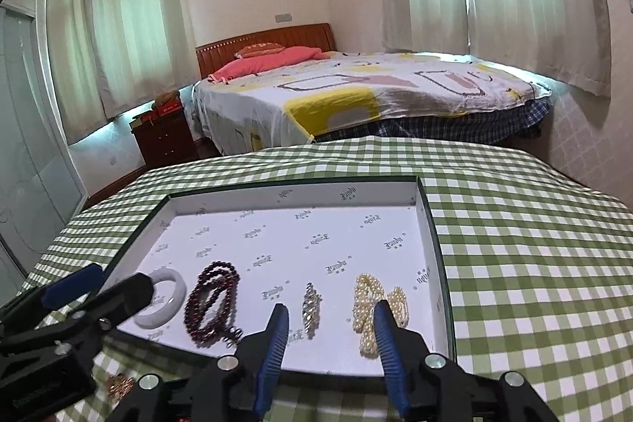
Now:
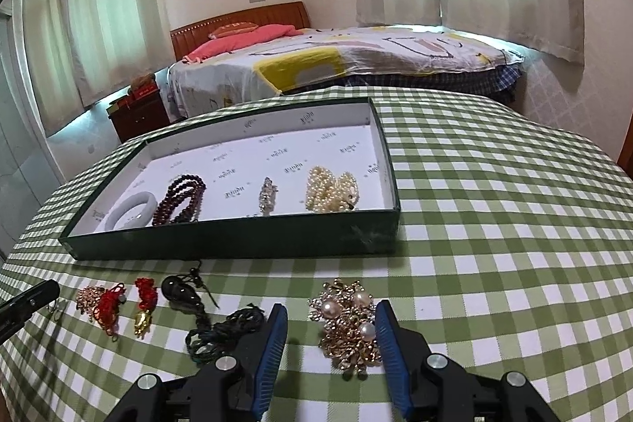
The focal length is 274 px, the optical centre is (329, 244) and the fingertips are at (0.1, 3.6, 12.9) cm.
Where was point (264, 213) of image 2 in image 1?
[310, 336]
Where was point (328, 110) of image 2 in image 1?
[372, 188]
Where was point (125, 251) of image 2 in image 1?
[156, 350]
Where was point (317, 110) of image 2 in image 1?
[360, 187]
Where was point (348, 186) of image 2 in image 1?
[398, 309]
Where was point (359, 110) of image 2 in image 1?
[405, 189]
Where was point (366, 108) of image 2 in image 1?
[413, 188]
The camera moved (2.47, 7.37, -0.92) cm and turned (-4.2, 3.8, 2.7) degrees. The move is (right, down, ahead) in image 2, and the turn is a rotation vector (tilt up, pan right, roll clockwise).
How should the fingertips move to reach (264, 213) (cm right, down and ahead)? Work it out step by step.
Match in image 1: (310, 336)
Lens distortion: small
Without the rotation = (310, 336) rotated by (4.2, -3.8, -2.7) degrees = (296, 316)
Shift in y = 316 - 213 = 103 px
Pixels from centre = 316 - 244 = 72 px
Depth = (focal length * move down - pixels from centre * move ahead) / shift = (274 * 7.37 - 72 * (-0.92)) / 103 = (2019.38 - (-66.24)) / 103 = 2085.62 / 103 = 20.2 cm
Right of the camera = (x - centre x) * depth / focal length = (264 - 329) * 20.2 / 274 = -4.8 cm
Down from the camera = (y - centre y) * depth / focal length = (213 - 244) * 20.2 / 274 = -2.3 cm
From the fingertips = (right, down, depth) - fingertips = (-4.8, -2.3, 20.2) - (0.1, 3.6, 12.9) = (-4.9, -5.9, 7.3) cm
If I closed now, would that point be between the fingertips? no
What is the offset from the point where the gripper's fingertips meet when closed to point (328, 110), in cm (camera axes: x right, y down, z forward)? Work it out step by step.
Match in image 1: (372, 188)
Lens distortion: too large to triangulate
Depth ≈ 29.4 cm
Right of the camera ≈ -0.1 cm
Down from the camera ≈ -15.7 cm
From the fingertips = (right, down, depth) - fingertips = (-0.1, -15.7, 29.4) - (0.1, 3.6, 12.9) = (-0.2, -19.3, 16.5) cm
If I closed now, would that point be between the fingertips? no
